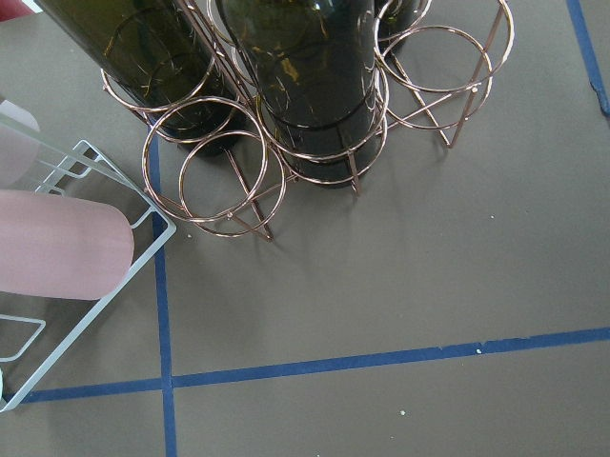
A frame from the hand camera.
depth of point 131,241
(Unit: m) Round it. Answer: 0.34 m
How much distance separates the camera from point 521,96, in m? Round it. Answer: 0.38 m
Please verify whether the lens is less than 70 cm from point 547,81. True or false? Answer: True
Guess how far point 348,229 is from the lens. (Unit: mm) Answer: 386 mm
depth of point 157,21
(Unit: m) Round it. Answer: 0.27 m
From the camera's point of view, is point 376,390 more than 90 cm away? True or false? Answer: False
